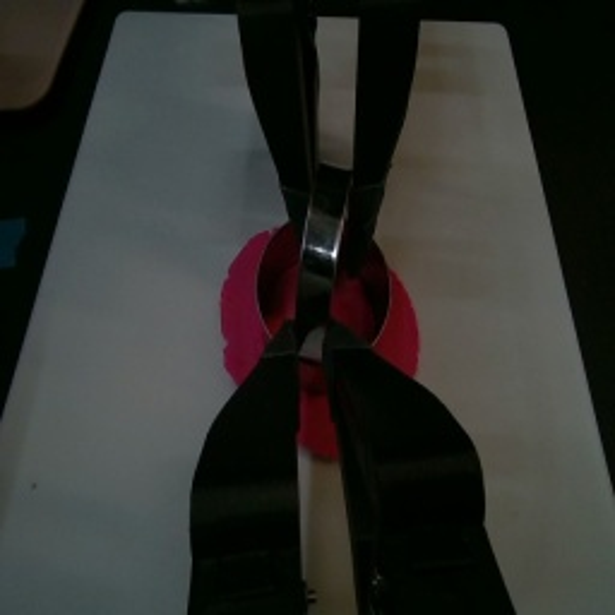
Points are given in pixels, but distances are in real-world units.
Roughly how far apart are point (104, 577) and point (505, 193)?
0.668ft

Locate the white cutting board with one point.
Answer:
[142,241]

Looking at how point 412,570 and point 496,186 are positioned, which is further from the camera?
point 496,186

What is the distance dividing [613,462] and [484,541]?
4.63 inches

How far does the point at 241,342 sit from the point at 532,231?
0.14m

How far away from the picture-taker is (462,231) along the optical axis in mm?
168

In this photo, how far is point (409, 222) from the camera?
16.9 cm

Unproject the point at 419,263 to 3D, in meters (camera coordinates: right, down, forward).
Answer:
(0.049, -0.015, 0.164)

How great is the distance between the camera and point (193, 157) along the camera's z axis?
18.1cm

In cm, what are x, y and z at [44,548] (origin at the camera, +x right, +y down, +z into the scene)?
(-9.3, 6.4, 13.2)

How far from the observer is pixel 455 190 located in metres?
0.17

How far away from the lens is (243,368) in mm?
147

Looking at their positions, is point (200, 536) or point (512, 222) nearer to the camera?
point (200, 536)

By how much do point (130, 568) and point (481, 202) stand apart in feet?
0.60

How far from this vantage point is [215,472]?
0.244ft

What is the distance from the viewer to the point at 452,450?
0.07 metres

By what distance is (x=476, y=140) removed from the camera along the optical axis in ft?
0.60
